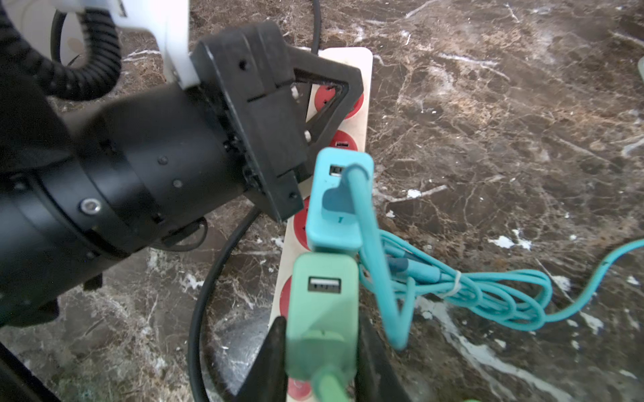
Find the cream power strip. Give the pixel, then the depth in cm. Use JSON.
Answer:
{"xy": [365, 58], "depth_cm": 17.7}

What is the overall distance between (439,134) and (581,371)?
15.7cm

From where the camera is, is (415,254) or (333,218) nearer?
(333,218)

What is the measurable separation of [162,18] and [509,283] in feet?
0.726

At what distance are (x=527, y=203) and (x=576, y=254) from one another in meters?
0.037

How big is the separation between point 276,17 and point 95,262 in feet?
0.897

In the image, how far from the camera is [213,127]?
0.302 ft

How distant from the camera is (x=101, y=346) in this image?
17.1 cm

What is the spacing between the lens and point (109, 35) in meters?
0.084

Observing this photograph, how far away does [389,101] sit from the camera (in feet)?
0.645

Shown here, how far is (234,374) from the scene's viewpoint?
15.1 cm

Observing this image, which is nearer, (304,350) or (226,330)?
(304,350)

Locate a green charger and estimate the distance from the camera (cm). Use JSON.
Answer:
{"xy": [322, 285], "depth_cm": 8.1}

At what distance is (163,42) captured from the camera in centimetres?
8.8

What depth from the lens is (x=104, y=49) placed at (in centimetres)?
8.2

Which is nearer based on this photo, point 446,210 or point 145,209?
point 145,209

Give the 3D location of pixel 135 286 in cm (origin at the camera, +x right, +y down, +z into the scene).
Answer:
(-15.0, 6.6, 18.2)

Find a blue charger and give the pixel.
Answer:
[336,201]

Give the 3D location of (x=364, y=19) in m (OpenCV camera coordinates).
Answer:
(0.045, -0.173, 0.231)

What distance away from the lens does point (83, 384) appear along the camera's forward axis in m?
0.165
